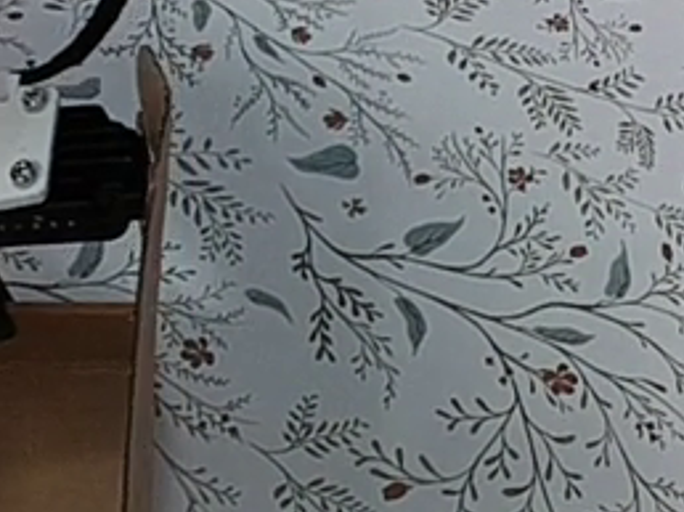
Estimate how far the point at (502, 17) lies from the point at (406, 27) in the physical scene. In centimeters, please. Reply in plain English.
A string stretched from the point at (406, 27) to the point at (502, 17) would measure 5.9 centimeters.

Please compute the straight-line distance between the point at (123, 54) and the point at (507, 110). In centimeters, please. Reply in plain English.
From the point at (123, 54) to the point at (507, 110) it is 20.1 centimeters.

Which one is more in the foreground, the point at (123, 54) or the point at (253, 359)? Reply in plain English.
Of the point at (123, 54) and the point at (253, 359), the one in front from the camera's view is the point at (253, 359).

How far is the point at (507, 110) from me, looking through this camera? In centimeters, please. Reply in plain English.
By my estimate, the point at (507, 110) is 46.5 centimeters from the camera.

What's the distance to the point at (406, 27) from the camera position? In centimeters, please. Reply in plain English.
The estimated depth of the point at (406, 27) from the camera is 47.9 centimeters.

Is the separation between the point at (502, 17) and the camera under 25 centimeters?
Nope.

